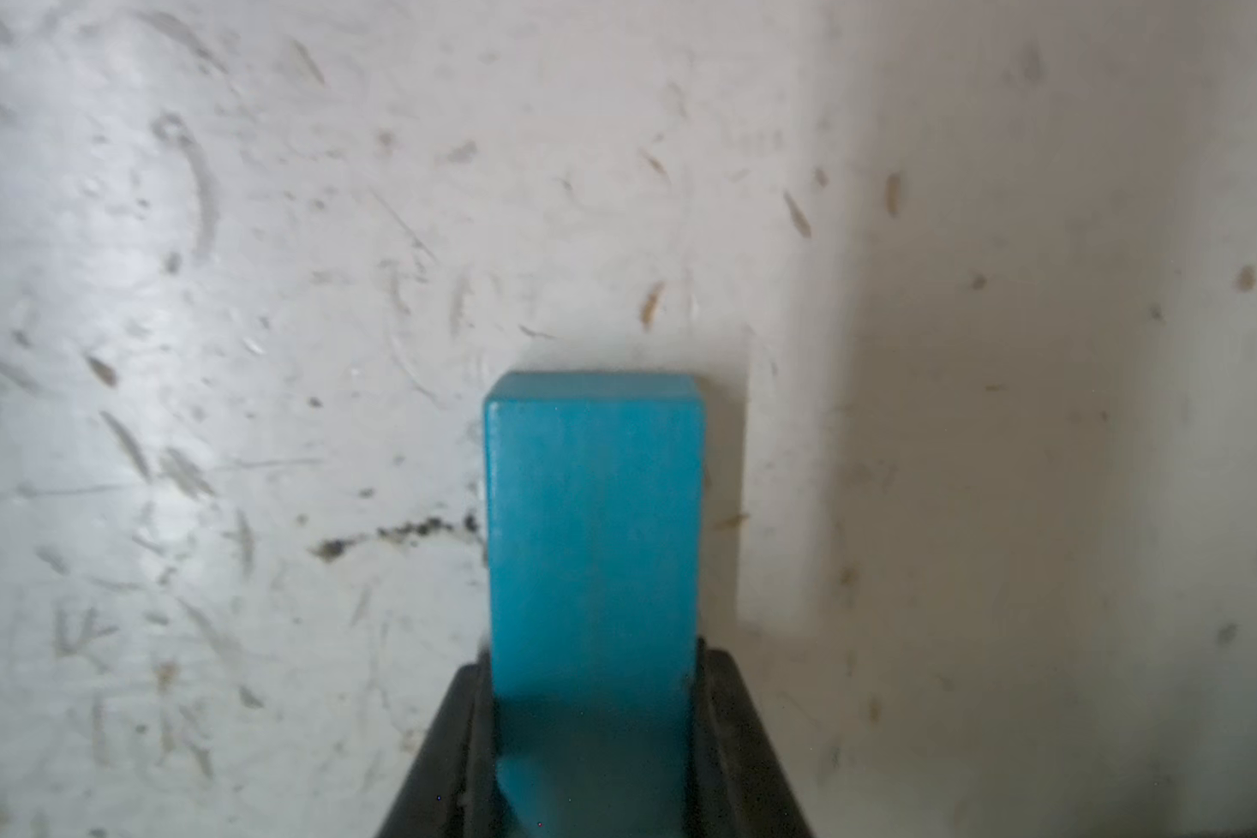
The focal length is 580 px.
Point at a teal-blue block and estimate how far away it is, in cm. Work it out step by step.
Pixel: (590, 438)
Endpoints: (492, 635), (696, 635)
Apparent size = 696 - 492 = 204 px
Actual size ≈ 2.8 cm
Distance = focal length * actual size / apparent size = 580 * 2.8 / 204 = 8.0 cm
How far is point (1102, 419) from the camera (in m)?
0.10
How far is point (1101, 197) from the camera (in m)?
0.09
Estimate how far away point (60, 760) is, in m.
0.09
